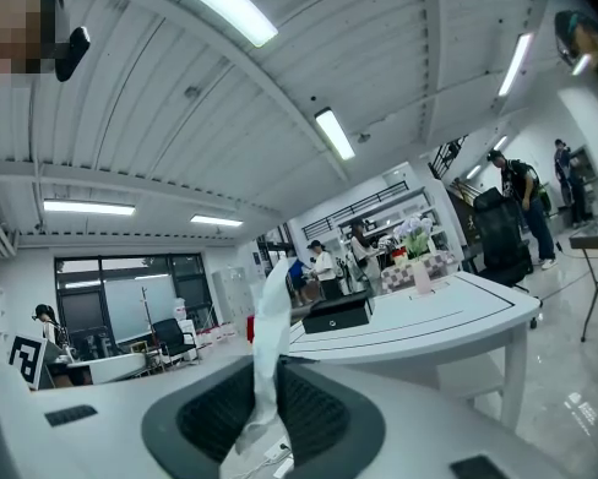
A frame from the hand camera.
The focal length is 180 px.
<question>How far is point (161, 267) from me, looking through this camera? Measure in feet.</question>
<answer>Maybe 12.5ft.</answer>
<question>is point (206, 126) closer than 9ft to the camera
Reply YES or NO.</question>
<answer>YES.</answer>
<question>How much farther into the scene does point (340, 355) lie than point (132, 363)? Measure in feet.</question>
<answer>It's 0.9ft farther away.</answer>
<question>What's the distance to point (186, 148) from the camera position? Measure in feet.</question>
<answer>Approximately 6.5ft.</answer>
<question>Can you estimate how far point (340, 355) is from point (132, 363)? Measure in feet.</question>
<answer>It comes to 1.4ft.</answer>
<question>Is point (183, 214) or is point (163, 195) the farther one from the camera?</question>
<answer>The farther one is point (183, 214).</answer>
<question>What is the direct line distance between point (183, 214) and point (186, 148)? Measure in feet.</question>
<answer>About 5.9ft apart.</answer>
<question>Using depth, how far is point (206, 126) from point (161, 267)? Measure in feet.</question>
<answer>12.2ft or so.</answer>
